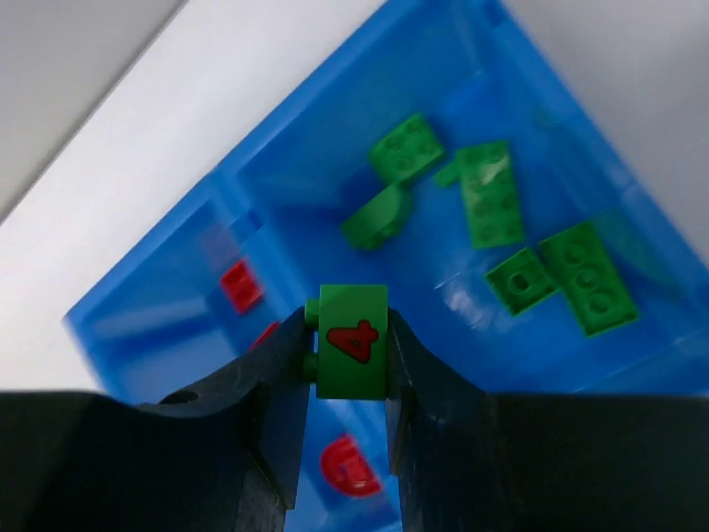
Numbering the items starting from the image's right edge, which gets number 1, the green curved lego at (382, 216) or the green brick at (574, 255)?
the green brick

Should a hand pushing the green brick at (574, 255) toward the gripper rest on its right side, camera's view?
yes

